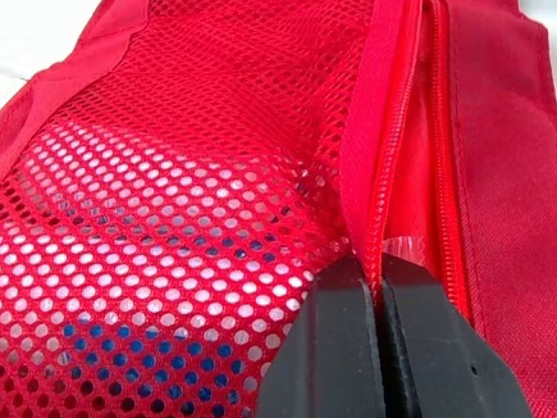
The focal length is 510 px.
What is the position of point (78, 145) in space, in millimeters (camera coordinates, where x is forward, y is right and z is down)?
(137, -52, -16)

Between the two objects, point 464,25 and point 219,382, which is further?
point 464,25

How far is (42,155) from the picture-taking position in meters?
0.14

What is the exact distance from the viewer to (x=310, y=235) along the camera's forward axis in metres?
0.11

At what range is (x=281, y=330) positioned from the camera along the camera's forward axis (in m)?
0.09

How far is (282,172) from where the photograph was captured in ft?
0.39

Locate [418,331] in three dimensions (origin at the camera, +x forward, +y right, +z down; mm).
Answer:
(66, 19, 16)

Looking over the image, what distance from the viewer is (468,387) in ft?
0.19

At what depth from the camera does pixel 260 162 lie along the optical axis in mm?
123

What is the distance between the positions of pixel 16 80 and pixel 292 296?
170 mm

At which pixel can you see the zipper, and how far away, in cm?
[402, 107], 11.7 cm

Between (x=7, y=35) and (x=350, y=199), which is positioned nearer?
(x=350, y=199)

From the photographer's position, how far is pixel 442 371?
2.39 inches

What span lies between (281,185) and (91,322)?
49 millimetres

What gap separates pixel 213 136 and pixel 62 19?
0.15m

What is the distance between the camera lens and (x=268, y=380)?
0.06 m

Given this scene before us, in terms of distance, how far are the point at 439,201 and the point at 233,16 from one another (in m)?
0.10
